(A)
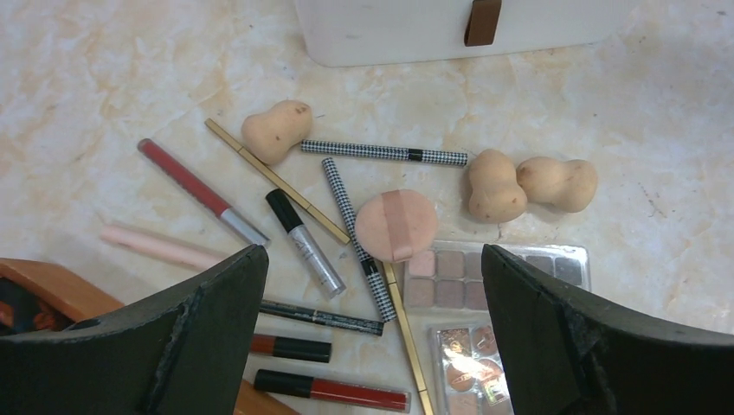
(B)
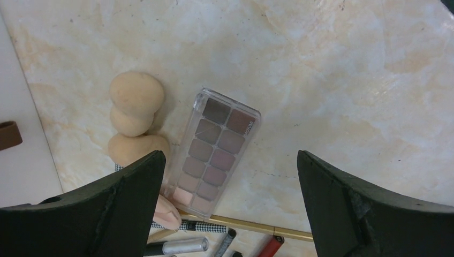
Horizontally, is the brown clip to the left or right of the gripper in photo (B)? left
